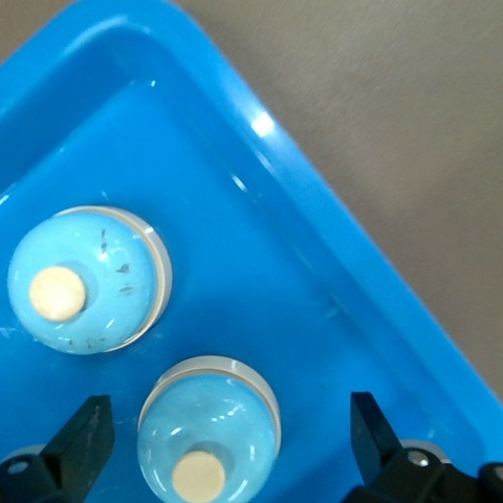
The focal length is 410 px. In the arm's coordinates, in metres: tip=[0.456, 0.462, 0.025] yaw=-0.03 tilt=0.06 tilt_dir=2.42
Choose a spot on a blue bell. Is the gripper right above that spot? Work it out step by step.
Blue bell: at (209, 436)
Going straight down, the gripper lands at: (231, 400)
Offset right in the picture: about -0.008 m
Offset up in the picture: about -0.011 m
Picture right, in the arm's axes = (cos(yaw), sin(yaw)) = (cos(-0.03), sin(-0.03)) = (1.000, -0.030)
Picture up, in the arm's axes = (-sin(yaw), cos(yaw)) = (0.030, 1.000)
Move = offset right * picture right + offset up * picture up = -0.008 * (1.000, -0.030) + (-0.011) * (0.030, 1.000) = (-0.008, -0.011) m
New position = tip + move = (0.456, 0.462) + (-0.008, -0.011) = (0.448, 0.451) m
Length of the move = sqrt((-0.008)^2 + (-0.011)^2) = 0.014 m
Lined up (within 0.02 m)? 0.014 < 0.02, so yes
